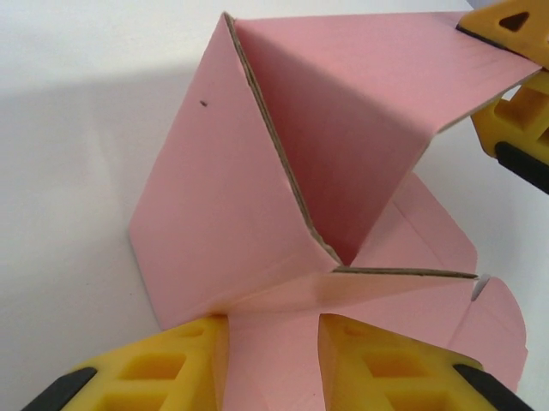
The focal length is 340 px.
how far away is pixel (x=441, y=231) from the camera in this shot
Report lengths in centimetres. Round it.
23cm.
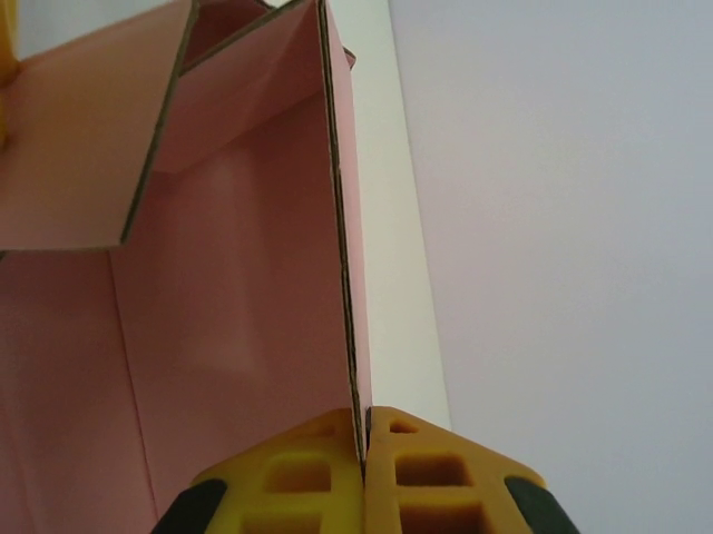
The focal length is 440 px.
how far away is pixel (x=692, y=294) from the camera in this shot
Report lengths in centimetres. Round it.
42cm.
